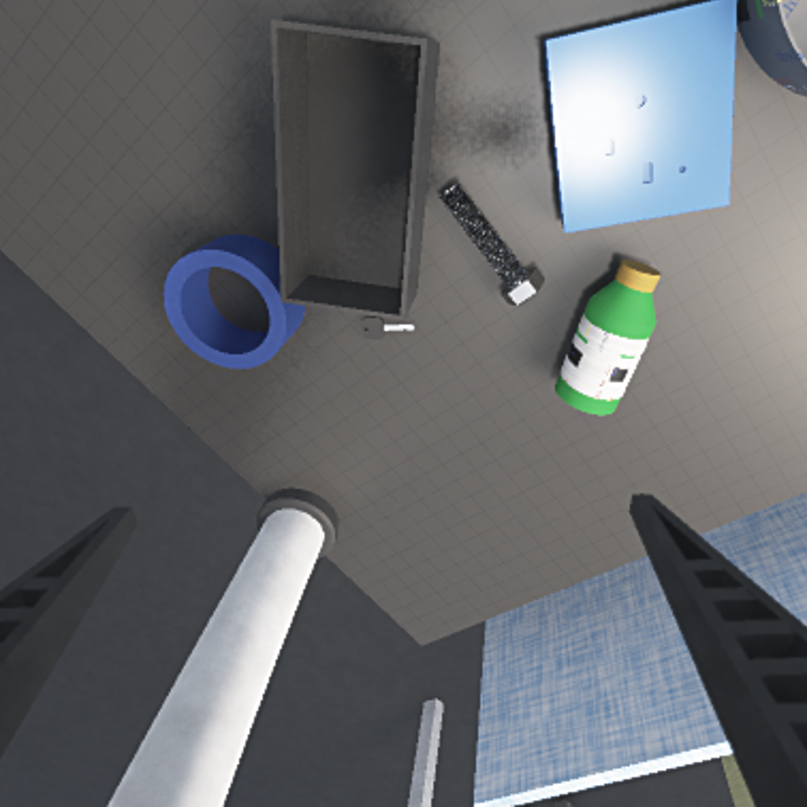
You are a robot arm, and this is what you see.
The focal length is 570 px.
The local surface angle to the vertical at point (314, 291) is 1 deg.
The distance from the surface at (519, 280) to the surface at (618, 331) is 8.5 centimeters.
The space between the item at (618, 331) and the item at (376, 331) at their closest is 13.2 centimeters.
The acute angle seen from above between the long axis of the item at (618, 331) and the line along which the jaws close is 76 deg.
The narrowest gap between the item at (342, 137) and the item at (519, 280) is 1.2 centimeters.
